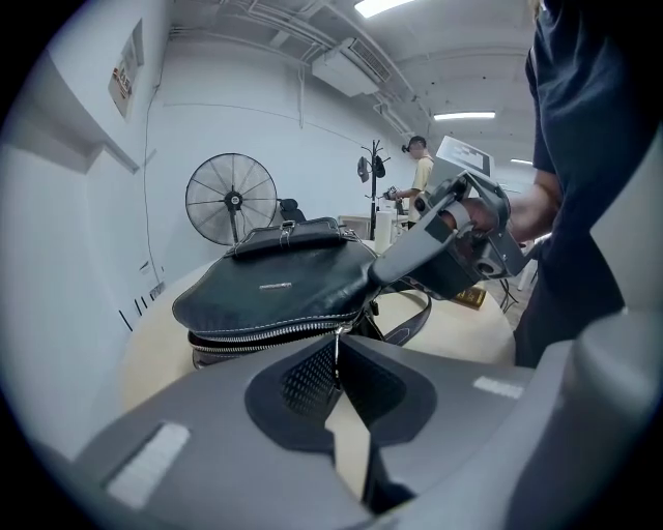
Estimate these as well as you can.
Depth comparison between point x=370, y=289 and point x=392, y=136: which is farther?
Point x=392, y=136 is the more distant one.

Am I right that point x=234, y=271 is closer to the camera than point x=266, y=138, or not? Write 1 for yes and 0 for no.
1

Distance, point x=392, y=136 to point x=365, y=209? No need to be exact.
Just about 8 feet.

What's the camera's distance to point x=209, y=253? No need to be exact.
Close to 4 feet.

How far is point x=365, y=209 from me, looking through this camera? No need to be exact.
I'd say 9 feet.

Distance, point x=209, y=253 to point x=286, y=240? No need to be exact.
I get 5 feet.

